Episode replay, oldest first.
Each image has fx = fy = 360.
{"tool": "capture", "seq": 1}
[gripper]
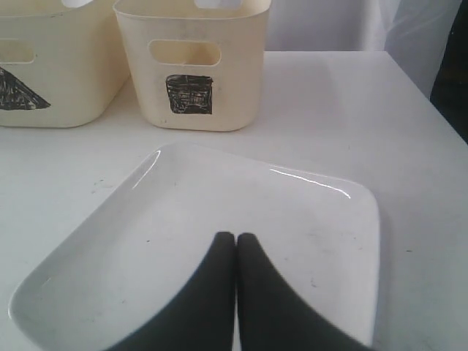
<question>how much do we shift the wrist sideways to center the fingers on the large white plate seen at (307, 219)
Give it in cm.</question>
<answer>Right by 7.2 centimeters</answer>
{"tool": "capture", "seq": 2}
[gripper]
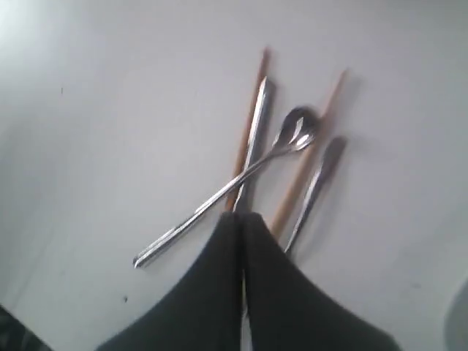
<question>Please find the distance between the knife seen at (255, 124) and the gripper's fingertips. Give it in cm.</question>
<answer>18.0 centimeters</answer>
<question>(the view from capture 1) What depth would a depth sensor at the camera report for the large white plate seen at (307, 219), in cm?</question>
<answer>34.5 centimeters</answer>
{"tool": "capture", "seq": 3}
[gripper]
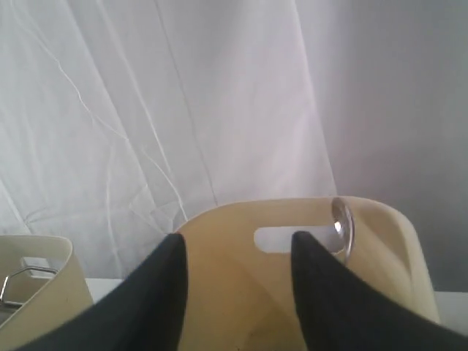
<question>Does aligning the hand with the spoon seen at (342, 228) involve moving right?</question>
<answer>Yes</answer>
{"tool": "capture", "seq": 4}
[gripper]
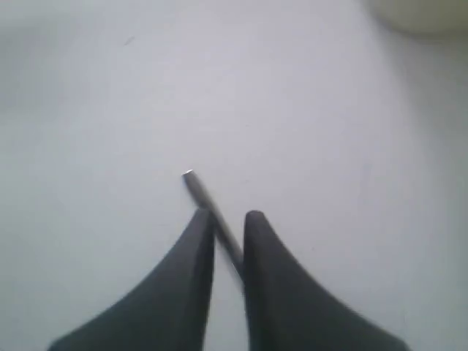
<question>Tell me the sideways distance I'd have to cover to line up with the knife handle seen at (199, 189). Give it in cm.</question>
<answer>Left by 2.6 centimeters</answer>
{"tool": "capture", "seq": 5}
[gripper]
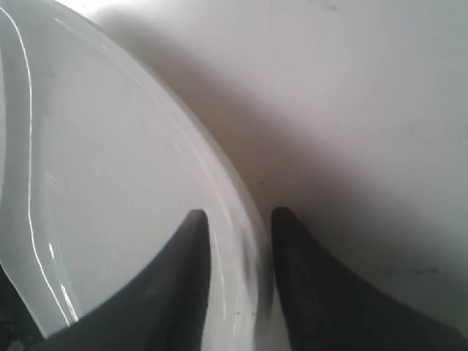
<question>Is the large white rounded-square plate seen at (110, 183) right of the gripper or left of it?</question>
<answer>Left</answer>
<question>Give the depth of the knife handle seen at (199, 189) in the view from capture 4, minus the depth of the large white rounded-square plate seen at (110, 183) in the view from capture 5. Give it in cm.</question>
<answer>7.9 centimeters</answer>
